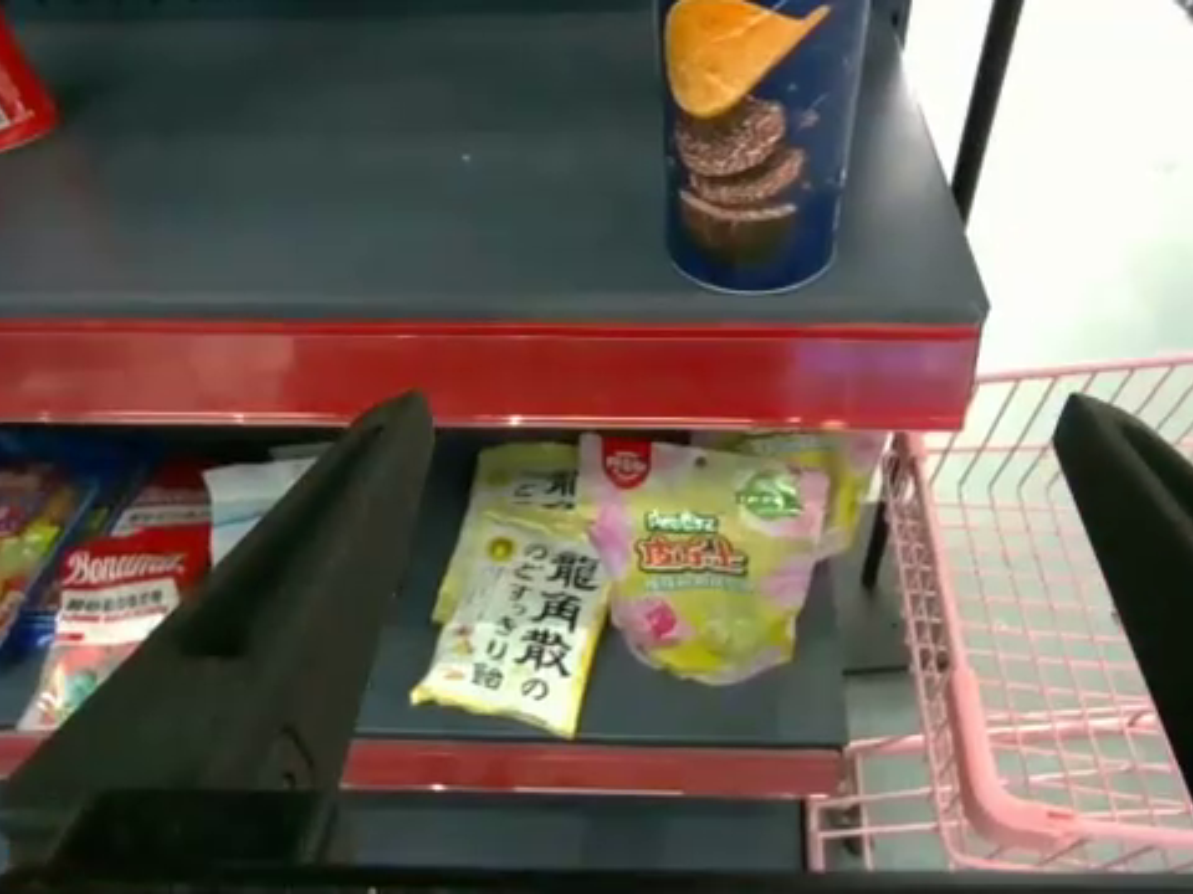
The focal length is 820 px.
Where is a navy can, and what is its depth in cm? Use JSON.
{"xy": [761, 53], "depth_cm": 23.2}
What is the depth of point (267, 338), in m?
0.30
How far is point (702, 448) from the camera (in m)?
0.55
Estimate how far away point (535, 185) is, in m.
0.36
